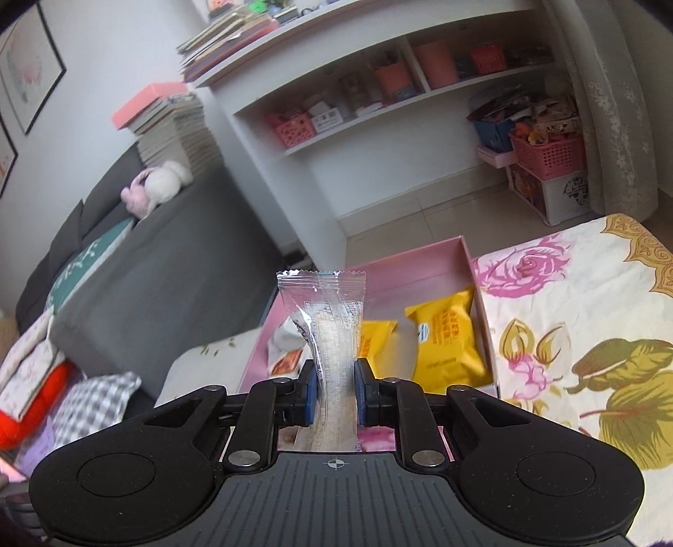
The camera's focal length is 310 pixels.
Input: Find the grey sofa. Give the pixel, then the depth in centimeters. Return JSON.
Output: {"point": [168, 286], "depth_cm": 66.3}
Input: How far off is point (502, 118) from whoever took this picture in centimeters? Return JSON.
Output: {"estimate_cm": 76.2}
